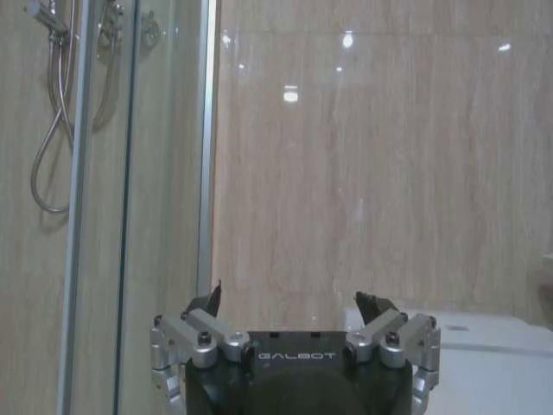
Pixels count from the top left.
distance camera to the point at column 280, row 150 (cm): 82.6
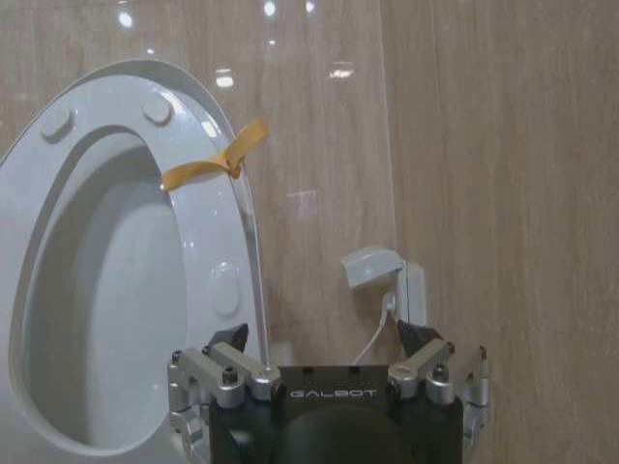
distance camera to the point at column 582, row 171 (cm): 27.1
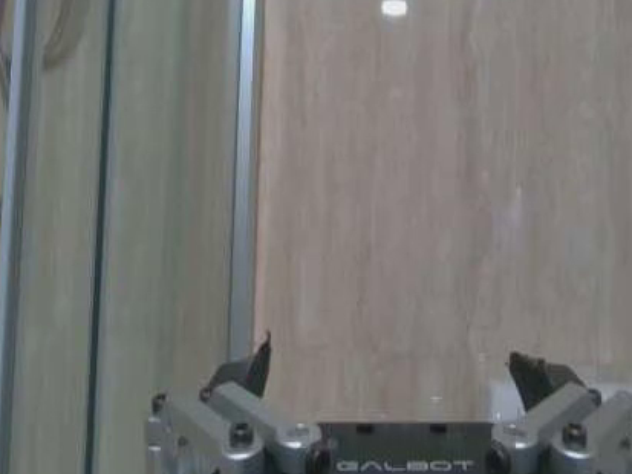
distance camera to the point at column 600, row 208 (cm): 75.6
